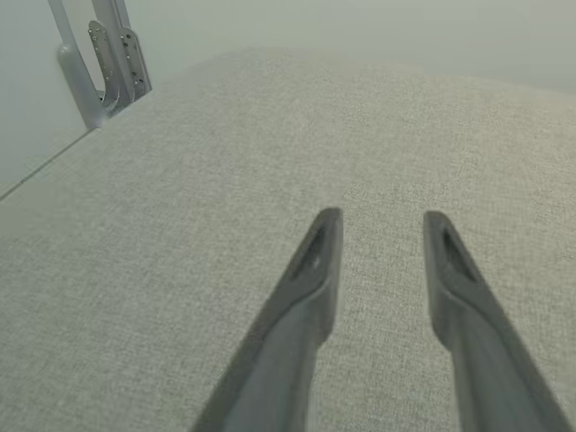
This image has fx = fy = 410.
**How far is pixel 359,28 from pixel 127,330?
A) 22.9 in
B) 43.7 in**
A

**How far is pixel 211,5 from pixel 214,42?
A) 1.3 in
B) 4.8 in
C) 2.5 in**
C

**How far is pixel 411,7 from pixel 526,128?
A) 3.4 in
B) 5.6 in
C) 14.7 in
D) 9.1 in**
C

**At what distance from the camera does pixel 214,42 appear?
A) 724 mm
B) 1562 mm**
A

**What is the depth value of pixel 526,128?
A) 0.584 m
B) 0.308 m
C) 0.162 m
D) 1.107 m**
B

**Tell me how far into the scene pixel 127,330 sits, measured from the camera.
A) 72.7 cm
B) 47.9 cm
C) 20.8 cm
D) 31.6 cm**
C

